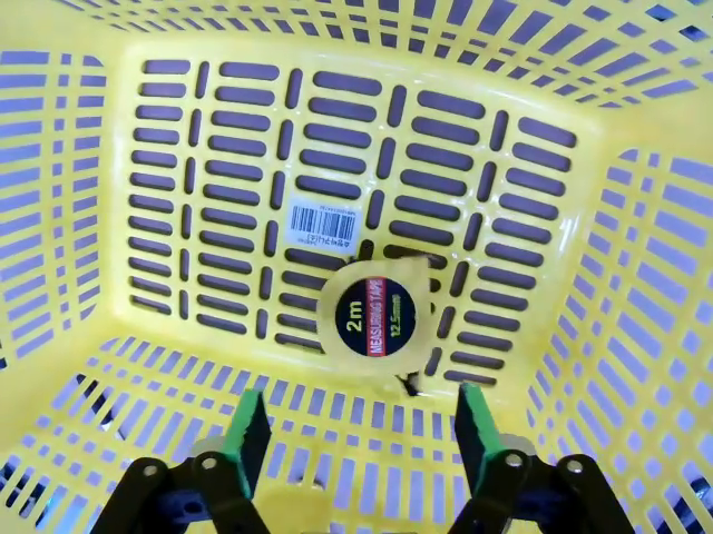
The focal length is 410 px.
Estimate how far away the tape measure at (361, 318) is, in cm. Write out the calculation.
Real span ≈ 5.8 cm
Endpoints: (318, 322), (429, 314)
Span in pixels = √((429 - 318)² + (322 - 314)²) = 111 px
Distance from the camera = focal length × real span / span in pixels = 410 × 5.8 / 111 = 21.4 cm
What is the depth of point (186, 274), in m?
0.239
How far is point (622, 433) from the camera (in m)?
0.137
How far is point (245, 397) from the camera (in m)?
0.129
